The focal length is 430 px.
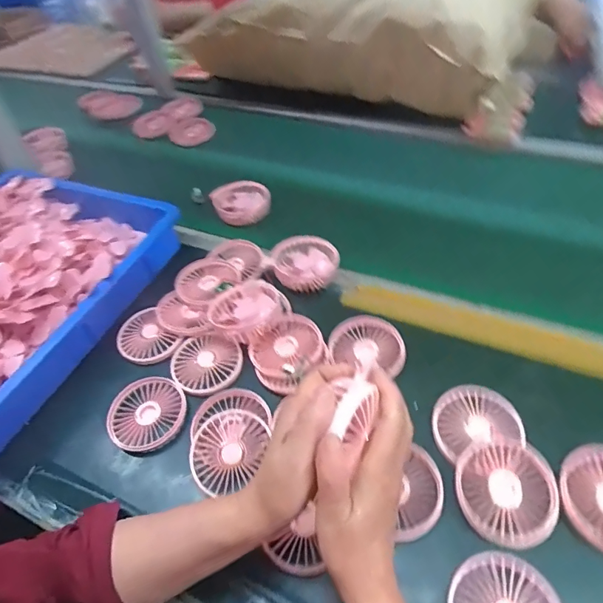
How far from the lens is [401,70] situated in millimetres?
829

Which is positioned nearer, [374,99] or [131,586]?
[131,586]

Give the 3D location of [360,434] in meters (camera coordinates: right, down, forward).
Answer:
(0.045, 0.101, 0.331)

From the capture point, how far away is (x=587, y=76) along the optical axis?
97.8cm

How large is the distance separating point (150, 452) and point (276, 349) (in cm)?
18.1

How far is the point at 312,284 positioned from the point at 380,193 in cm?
29.1

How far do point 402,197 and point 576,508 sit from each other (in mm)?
554

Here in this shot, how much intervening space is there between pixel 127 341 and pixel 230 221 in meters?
0.26

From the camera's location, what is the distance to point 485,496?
40.5 cm

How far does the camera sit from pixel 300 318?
0.55m

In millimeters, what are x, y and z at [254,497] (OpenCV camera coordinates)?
(-35, 145, 322)

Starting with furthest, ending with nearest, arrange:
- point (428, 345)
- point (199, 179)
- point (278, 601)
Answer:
point (199, 179) > point (428, 345) > point (278, 601)

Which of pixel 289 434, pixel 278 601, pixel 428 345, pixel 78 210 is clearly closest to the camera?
pixel 289 434

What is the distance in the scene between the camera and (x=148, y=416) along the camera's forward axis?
0.50 m

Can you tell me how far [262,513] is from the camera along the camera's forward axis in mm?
321

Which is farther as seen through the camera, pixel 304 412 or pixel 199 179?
pixel 199 179

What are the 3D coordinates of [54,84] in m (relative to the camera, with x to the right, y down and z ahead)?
(-0.800, -0.702, 1.405)

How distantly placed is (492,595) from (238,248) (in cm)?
50.8

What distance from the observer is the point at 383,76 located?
85.3cm

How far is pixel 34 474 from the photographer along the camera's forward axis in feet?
1.59

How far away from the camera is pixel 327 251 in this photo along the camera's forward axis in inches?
24.23

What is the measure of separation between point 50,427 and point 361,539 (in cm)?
40.2

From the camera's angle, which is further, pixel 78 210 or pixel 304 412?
pixel 78 210
